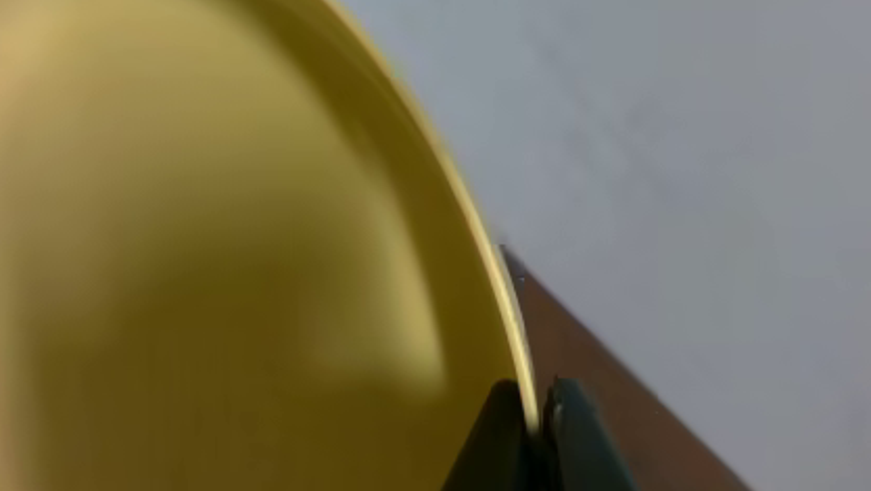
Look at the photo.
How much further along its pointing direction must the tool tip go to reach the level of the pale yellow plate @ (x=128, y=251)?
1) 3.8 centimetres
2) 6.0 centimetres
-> 1)
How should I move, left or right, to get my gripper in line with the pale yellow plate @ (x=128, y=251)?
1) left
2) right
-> 1)
